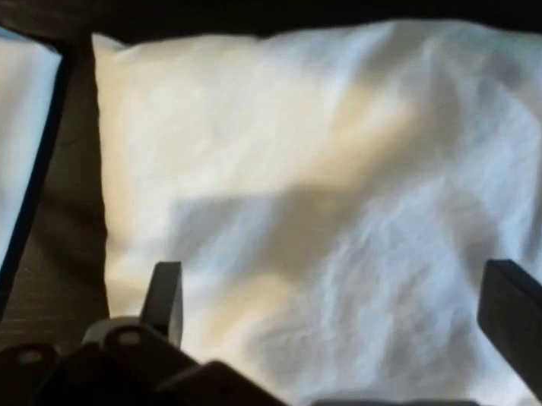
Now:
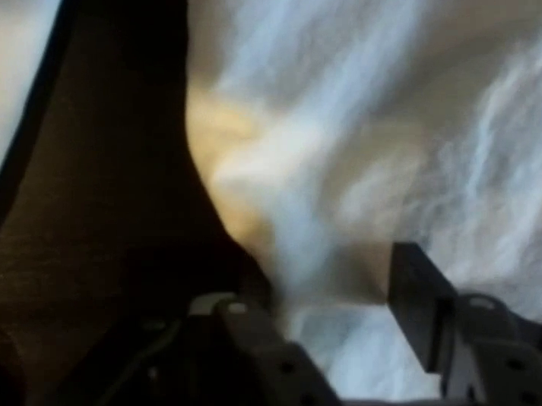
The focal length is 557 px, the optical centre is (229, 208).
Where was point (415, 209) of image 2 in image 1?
[285, 340]
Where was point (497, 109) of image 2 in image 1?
[337, 268]
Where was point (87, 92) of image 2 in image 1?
[40, 268]
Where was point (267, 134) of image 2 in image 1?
hidden
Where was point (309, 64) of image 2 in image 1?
[189, 246]
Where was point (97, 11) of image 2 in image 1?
[46, 218]
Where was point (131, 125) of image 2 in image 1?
[70, 288]
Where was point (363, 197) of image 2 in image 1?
[239, 332]
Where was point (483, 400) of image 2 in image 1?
on the gripper
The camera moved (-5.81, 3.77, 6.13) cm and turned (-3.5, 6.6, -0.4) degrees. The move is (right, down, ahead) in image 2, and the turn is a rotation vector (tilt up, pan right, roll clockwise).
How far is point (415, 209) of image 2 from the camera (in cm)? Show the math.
In image 1: (285, 340)
Lens distortion: small
With the camera's turn undone = (285, 340) rotated by (3.5, -6.6, 0.4) degrees = (220, 304)
Shift in x = 220 - 415 = -195 px
Pixels from centre = 220 - 229 = -9 px
Depth = (focal length * move right - pixels from centre * move ahead) / shift = (557 * (-5.81) - (-9) * 6.13) / (-195) = (-3236.17 - (-55.17)) / (-195) = -3181 / (-195) = 16.3 cm
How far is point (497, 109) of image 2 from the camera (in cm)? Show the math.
In image 1: (337, 268)
Lens distortion: small
With the camera's turn undone = (337, 268) rotated by (3.5, -6.6, 0.4) degrees = (271, 234)
Shift in x = 271 - 497 = -226 px
Pixels from centre = 271 - 229 = 42 px
Depth = (focal length * move right - pixels from centre * move ahead) / shift = (557 * (-5.81) - 42 * 6.13) / (-226) = (-3236.17 - 257.46) / (-226) = -3493.63 / (-226) = 15.5 cm
